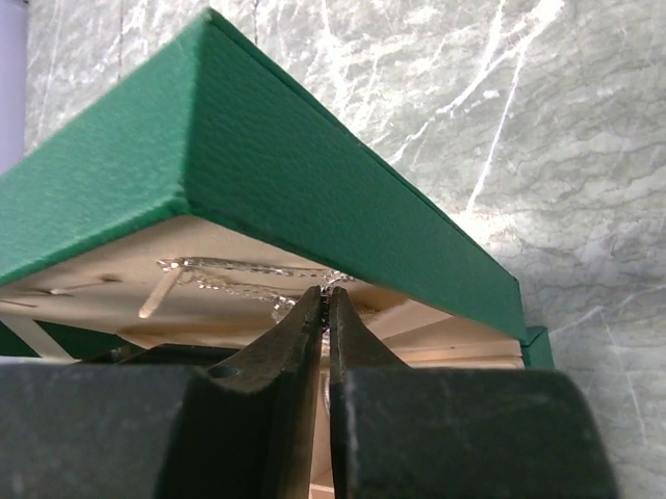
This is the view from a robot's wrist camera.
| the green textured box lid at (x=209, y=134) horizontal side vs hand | Left. |
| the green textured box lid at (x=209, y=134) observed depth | 6.1cm. |
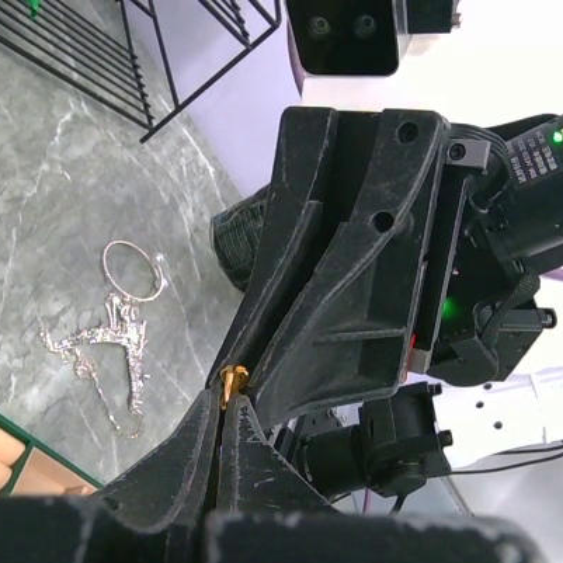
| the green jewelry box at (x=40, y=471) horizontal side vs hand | Left. |
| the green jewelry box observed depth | 31.1cm. |
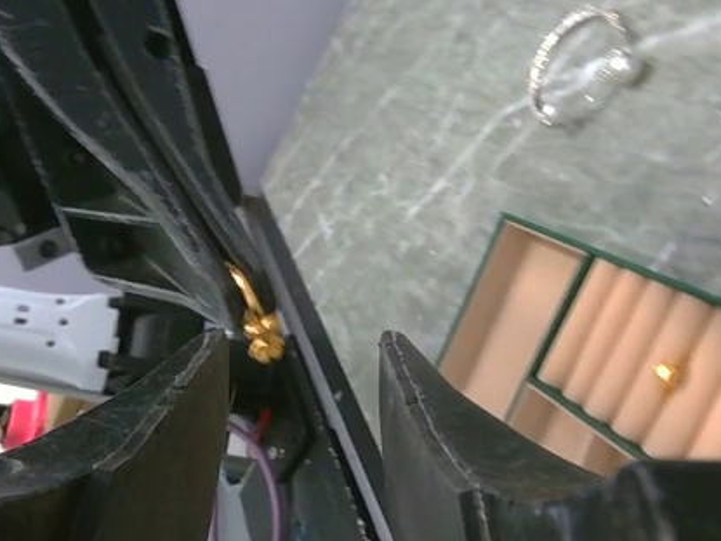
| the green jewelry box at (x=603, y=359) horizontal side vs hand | Right. |
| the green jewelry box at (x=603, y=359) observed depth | 29.1cm. |
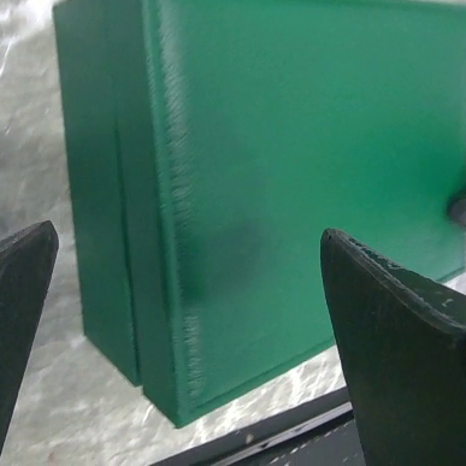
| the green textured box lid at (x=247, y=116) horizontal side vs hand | Right. |
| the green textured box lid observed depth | 18.2cm. |
